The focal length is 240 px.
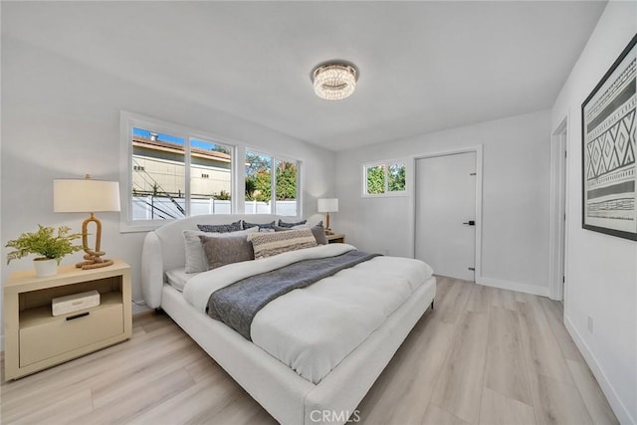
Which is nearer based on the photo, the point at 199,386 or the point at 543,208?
the point at 199,386

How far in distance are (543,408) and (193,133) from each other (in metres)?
3.72

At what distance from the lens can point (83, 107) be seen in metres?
2.10

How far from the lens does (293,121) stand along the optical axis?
3342mm

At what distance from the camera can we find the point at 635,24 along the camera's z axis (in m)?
1.15

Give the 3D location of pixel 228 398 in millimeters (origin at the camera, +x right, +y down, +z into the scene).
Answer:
(-518, 1070, 1354)

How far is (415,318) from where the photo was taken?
193cm

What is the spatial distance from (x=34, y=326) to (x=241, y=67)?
2400 mm

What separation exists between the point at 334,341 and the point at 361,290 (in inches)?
23.6

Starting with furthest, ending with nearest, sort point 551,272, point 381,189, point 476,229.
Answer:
point 381,189
point 476,229
point 551,272

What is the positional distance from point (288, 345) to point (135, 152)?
8.32ft

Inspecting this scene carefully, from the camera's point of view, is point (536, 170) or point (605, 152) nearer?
point (605, 152)

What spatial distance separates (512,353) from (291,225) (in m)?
2.58

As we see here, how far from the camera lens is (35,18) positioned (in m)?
1.60

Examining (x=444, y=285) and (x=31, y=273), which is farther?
(x=444, y=285)

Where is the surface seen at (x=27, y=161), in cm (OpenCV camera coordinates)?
(-229, -40, 185)

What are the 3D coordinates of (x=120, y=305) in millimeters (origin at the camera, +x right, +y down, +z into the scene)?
(-1581, 741, 1884)

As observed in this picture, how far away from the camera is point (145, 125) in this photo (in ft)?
8.14

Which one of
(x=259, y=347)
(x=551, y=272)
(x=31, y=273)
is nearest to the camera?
(x=259, y=347)

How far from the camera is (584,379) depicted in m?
1.49

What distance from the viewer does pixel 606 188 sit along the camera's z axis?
1383 mm

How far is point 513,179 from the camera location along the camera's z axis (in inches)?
122

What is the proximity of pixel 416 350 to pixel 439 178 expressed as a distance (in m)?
2.79
